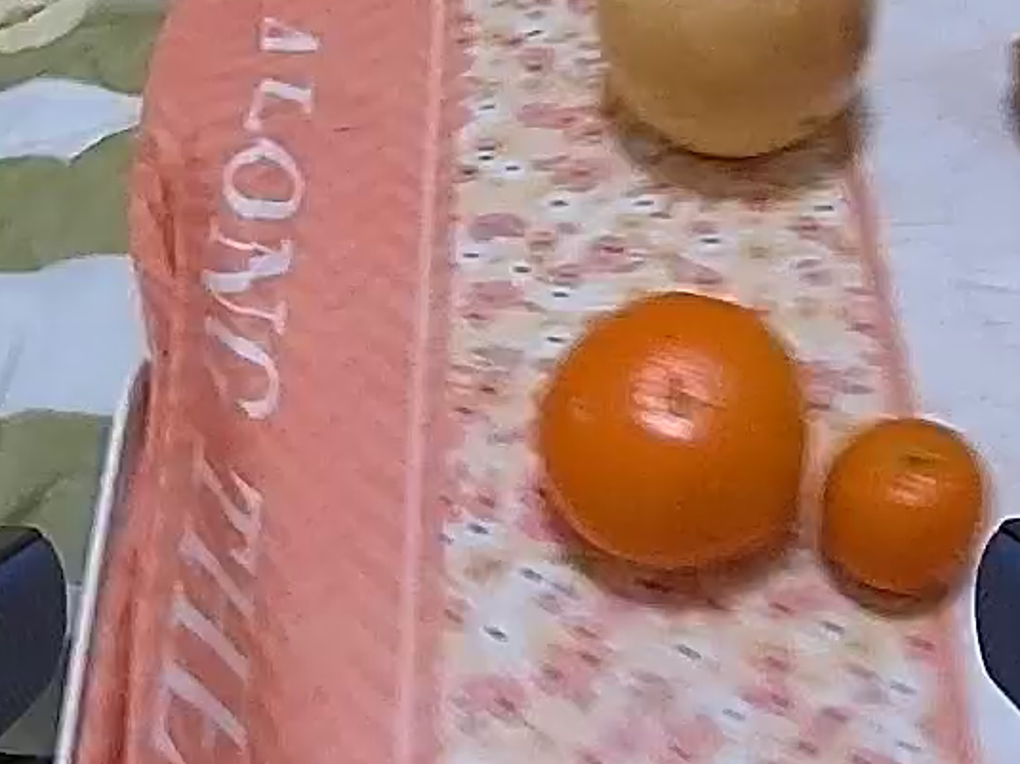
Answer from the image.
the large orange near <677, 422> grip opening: 5.4 centimeters
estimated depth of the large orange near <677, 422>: 27.9 centimeters
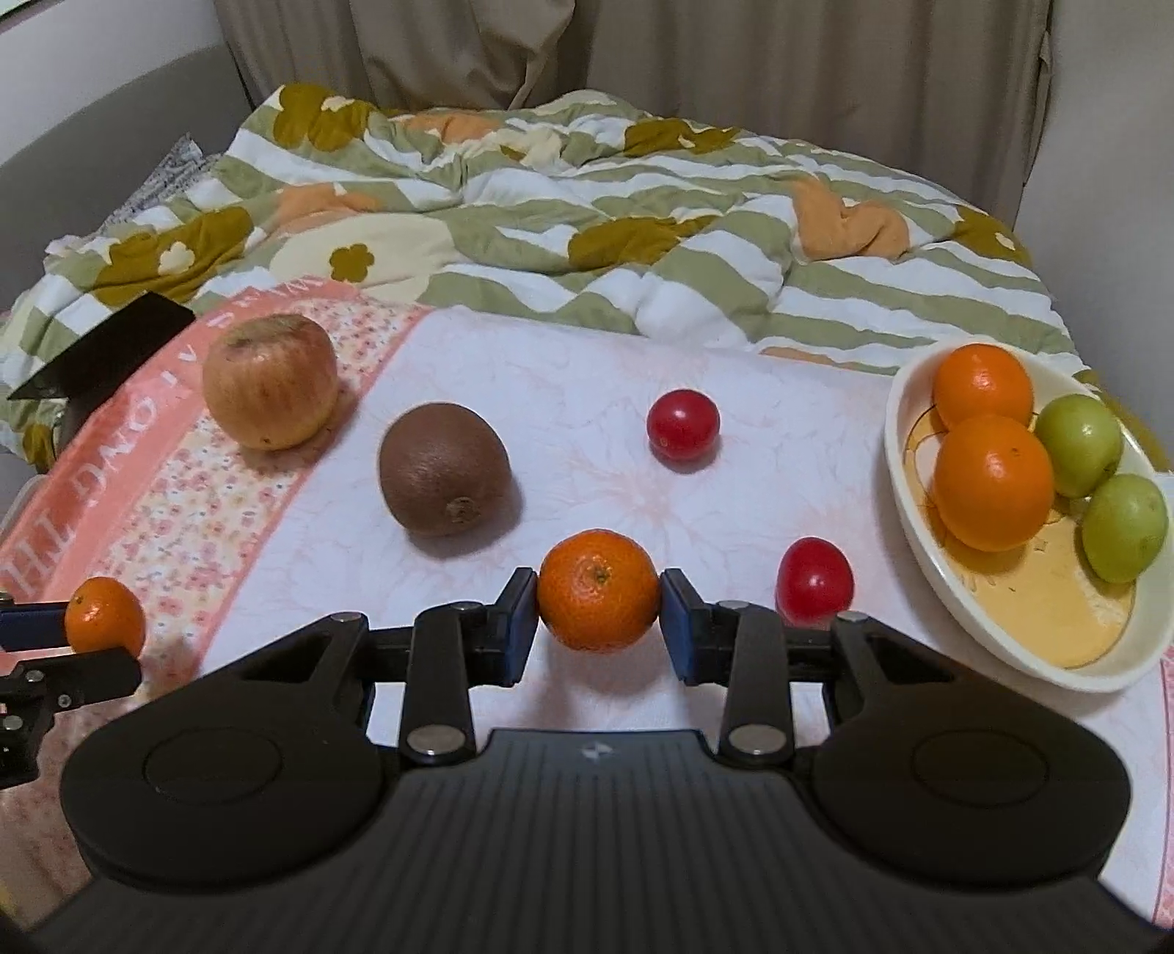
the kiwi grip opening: 5.1 centimeters
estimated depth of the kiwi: 19.8 centimeters
